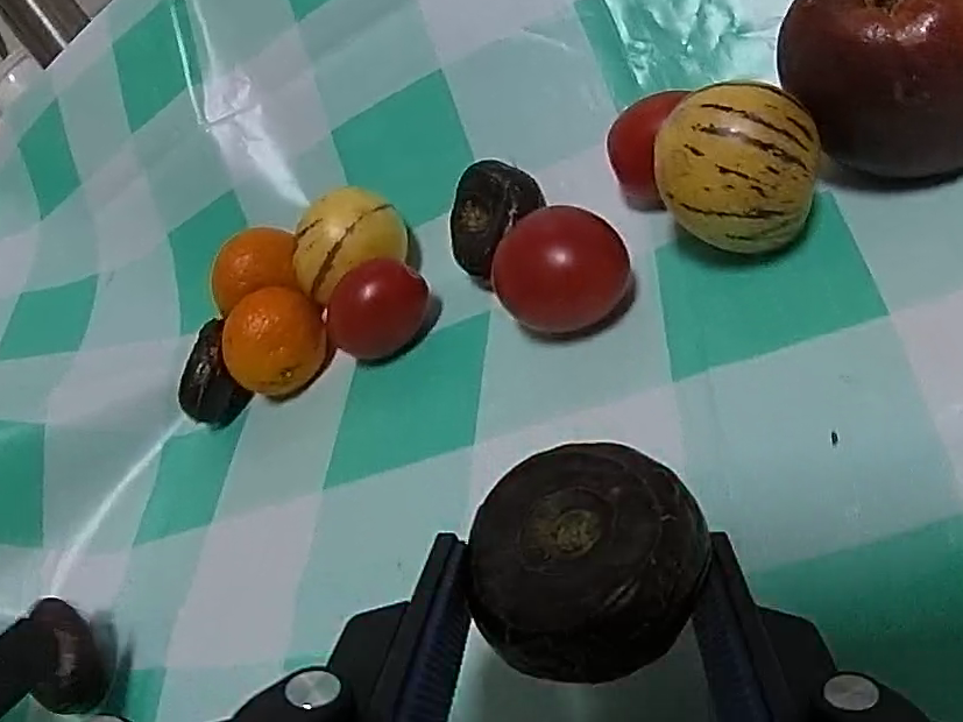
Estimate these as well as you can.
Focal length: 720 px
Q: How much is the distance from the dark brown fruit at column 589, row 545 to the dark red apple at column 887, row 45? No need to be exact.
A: Approx. 5 in.
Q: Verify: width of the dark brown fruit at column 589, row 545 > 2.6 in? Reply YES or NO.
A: NO.
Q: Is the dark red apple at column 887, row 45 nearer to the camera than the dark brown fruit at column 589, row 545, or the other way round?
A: The dark brown fruit.
